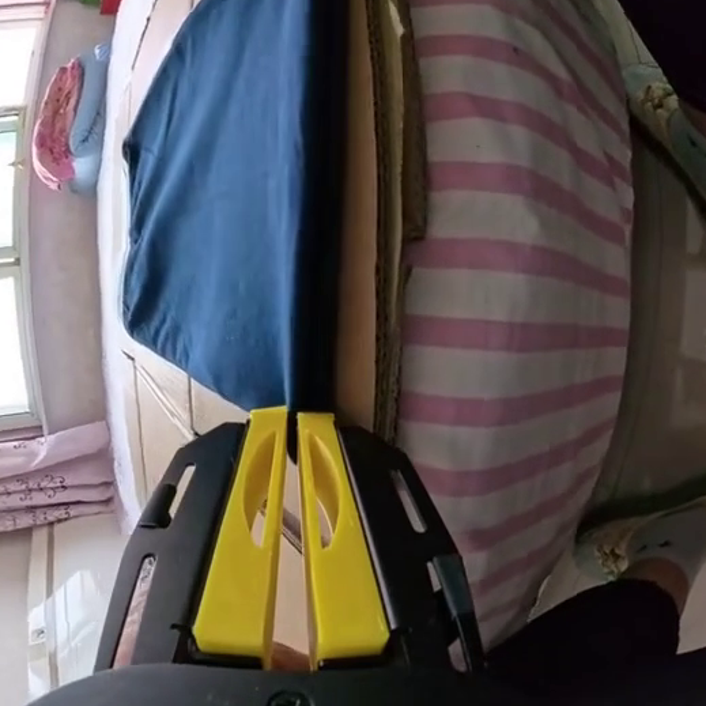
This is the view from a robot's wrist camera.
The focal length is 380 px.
distance from camera to pixel (8, 257)? Round it.
Answer: 7 ft
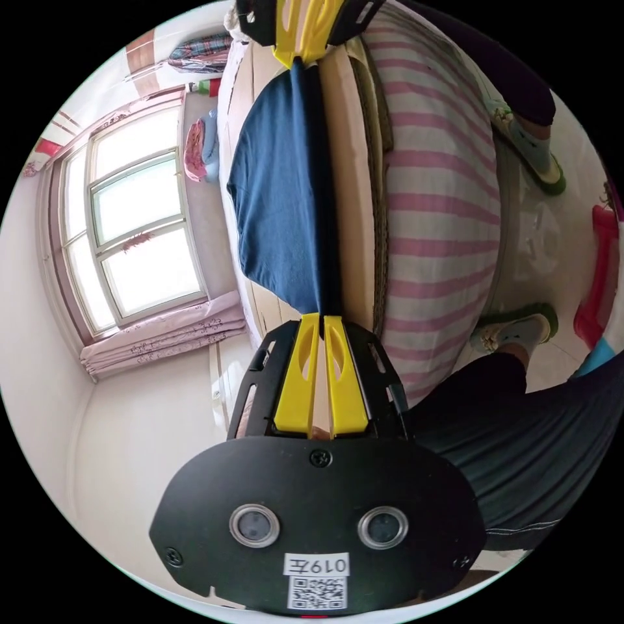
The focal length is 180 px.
distance from camera to pixel (247, 322)? Round it.
Answer: 9 ft
